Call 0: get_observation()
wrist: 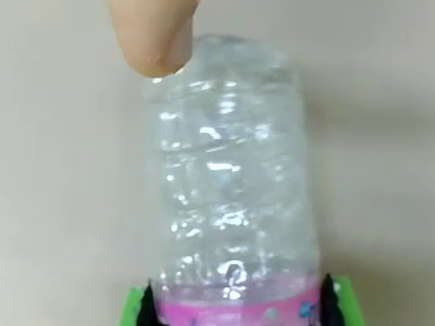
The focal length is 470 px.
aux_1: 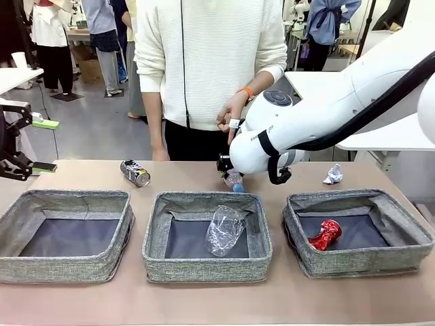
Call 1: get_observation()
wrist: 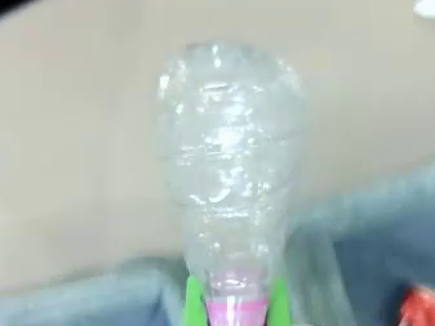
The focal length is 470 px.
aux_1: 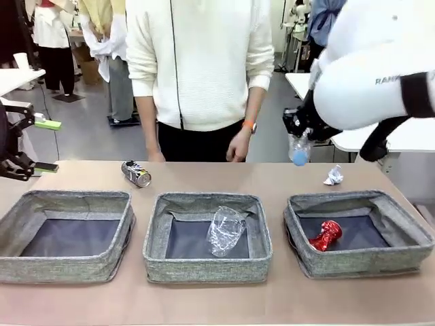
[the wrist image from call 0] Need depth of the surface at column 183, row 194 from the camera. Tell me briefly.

Around 13 cm.

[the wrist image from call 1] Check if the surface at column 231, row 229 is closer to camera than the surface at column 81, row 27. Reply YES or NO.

YES

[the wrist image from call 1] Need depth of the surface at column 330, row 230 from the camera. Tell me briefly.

It's about 37 cm away.

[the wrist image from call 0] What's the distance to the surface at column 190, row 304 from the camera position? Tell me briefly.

About 13 cm.

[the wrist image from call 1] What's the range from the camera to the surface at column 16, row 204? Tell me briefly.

Roughly 44 cm.

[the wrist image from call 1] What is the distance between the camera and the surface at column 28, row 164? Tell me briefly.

It's 44 cm away.

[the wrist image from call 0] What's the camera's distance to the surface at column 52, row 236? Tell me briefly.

It's 20 cm away.

